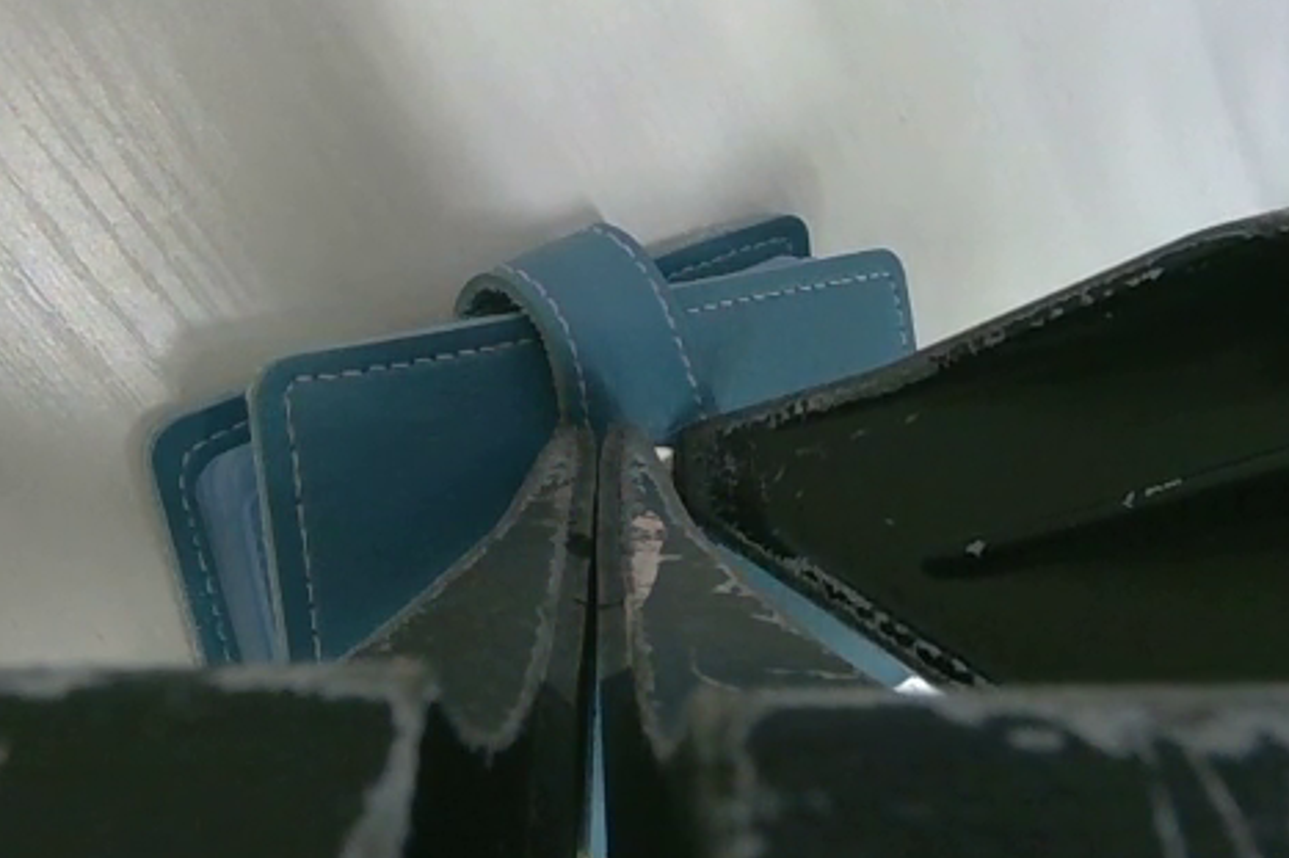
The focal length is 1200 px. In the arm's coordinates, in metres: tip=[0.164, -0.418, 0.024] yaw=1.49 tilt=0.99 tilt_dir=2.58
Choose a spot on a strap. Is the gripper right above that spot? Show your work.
Strap: pixel (581, 285)
Where the gripper would land: (519, 434)
Gap right in the picture: about -0.003 m
Gap up in the picture: about 0.021 m
Picture right, in the arm's axes = (cos(yaw), sin(yaw)) = (cos(1.49), sin(1.49)) = (0.081, 0.997)
Picture up, in the arm's axes = (-sin(yaw), cos(yaw)) = (-0.997, 0.081)
Move = gap right * picture right + gap up * picture up = -0.003 * (0.081, 0.997) + 0.021 * (-0.997, 0.081) = (-0.021, -0.001) m
Goal = tip + move = (0.164, -0.418) + (-0.021, -0.001) = (0.143, -0.419) m
Length of the move = sqrt((-0.021)^2 + (-0.001)^2) = 0.021 m
Lined up (within 0.02 m)? 0.021 >= 0.02, so no
